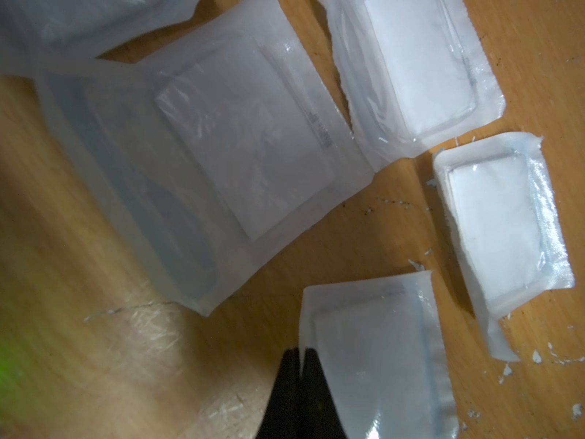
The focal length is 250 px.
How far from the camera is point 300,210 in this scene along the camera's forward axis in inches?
4.68

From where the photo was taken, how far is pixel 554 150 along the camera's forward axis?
6.52 inches

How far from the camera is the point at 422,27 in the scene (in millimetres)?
141

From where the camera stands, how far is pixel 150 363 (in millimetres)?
105

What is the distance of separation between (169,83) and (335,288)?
0.377ft

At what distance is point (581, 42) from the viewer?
0.572 feet

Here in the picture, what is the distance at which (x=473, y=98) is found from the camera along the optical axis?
0.480 feet

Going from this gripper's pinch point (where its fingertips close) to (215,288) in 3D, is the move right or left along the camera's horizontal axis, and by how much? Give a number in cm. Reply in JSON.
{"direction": "left", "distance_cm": 3.5}

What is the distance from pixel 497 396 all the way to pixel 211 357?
0.171m

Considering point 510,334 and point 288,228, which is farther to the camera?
point 510,334

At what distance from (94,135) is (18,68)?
0.032 meters

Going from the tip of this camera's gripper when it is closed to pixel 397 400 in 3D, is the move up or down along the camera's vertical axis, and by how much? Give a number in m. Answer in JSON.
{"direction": "down", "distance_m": 0.036}

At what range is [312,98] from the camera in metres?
0.119

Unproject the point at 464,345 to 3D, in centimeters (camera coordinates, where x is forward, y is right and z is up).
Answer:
(14.3, 10.1, -7.0)

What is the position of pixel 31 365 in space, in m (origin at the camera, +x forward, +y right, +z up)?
(0.096, -0.102, -0.053)

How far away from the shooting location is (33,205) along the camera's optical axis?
0.318 ft

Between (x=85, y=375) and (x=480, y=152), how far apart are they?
224mm

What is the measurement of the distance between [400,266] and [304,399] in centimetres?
9.0

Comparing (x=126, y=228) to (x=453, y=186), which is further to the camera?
(x=453, y=186)

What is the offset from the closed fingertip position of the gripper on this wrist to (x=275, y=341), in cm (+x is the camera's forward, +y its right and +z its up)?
(2.3, -0.9, -0.3)

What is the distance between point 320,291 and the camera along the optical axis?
0.122m

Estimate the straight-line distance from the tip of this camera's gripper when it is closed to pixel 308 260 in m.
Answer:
0.043

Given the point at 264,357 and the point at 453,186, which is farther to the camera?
the point at 453,186

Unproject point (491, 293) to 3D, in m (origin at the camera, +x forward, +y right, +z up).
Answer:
(0.142, 0.117, -0.041)

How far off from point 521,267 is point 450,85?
0.112 metres
